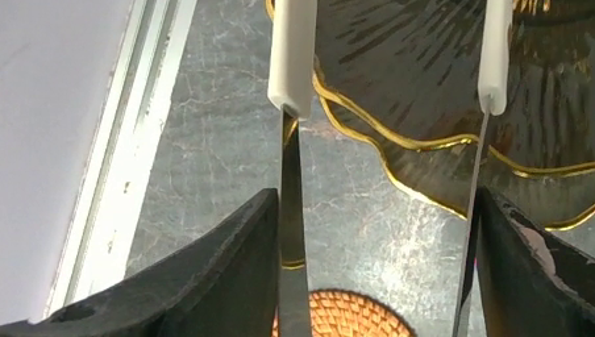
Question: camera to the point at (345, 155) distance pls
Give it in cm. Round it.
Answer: 33

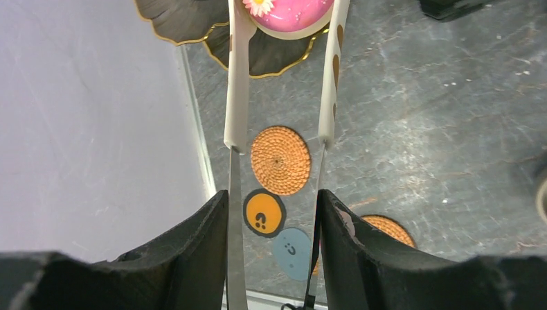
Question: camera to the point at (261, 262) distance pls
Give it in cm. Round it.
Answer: 52

